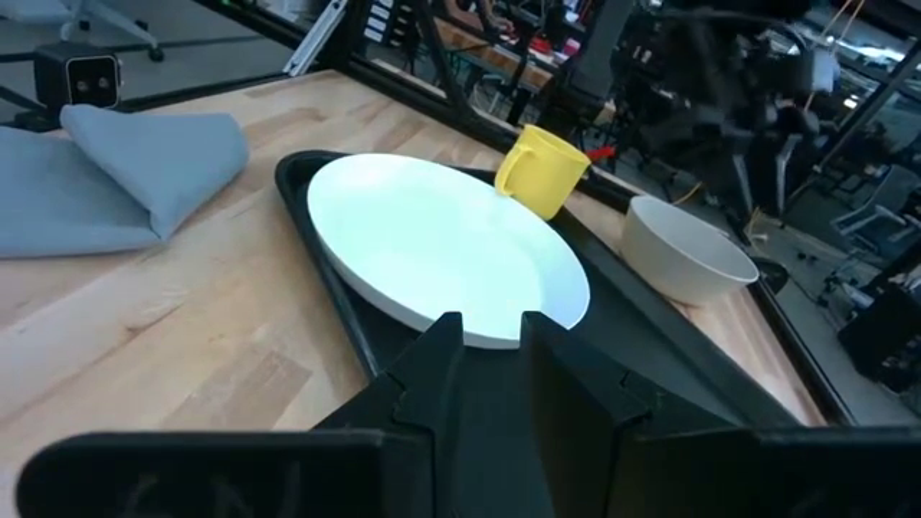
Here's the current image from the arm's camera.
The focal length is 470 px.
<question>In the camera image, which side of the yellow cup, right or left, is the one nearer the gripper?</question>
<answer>left</answer>
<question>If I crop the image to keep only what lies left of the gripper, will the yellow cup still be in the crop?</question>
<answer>no</answer>
